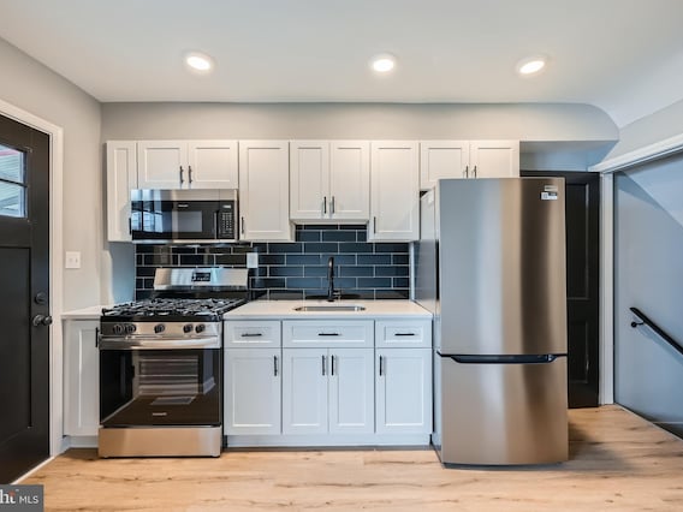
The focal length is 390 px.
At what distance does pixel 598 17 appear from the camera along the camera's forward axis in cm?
188

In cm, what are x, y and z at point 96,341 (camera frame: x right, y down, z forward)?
(-153, 54, 243)

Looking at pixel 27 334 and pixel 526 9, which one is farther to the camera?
pixel 27 334

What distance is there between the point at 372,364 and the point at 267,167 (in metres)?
1.55

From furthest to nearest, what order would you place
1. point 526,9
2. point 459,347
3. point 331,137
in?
point 331,137
point 459,347
point 526,9

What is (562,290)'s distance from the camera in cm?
218

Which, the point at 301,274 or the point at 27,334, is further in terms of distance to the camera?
the point at 301,274

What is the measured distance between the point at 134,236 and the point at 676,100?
366cm

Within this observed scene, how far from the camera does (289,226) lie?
280 cm

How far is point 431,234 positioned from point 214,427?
1.80 metres

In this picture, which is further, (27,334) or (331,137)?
(331,137)

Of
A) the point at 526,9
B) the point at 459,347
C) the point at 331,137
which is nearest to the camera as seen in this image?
the point at 526,9

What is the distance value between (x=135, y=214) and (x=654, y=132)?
358 cm

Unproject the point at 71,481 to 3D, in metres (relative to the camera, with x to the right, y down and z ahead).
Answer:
(-1.50, 1.25, 2.16)

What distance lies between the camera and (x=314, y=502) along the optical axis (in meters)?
1.96

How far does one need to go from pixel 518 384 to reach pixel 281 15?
91.6 inches

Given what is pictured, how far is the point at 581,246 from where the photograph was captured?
3170 millimetres

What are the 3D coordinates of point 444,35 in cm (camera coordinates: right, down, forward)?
(54, -117, 204)

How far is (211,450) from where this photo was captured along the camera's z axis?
7.83 ft

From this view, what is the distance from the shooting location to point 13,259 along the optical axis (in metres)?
2.13

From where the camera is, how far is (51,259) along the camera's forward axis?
93.3 inches

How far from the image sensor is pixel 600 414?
303 centimetres

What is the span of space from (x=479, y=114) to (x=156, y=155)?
2360mm
